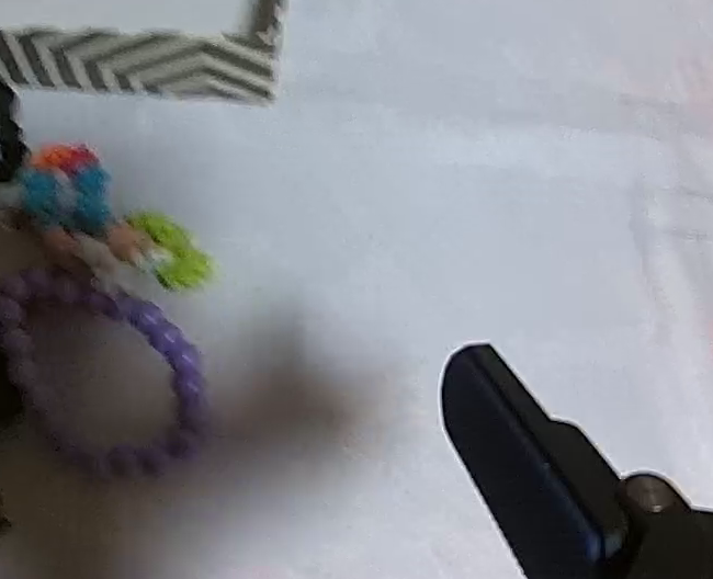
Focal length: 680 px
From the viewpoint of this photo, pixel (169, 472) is 191 millimetres away.
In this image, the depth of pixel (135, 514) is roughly 185 millimetres.
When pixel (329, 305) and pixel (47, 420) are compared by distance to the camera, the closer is pixel (47, 420).
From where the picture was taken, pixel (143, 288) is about 210 millimetres away.
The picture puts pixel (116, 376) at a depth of 198 millimetres.
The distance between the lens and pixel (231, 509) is 191 millimetres.
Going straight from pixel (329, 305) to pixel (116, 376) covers 71 millimetres.
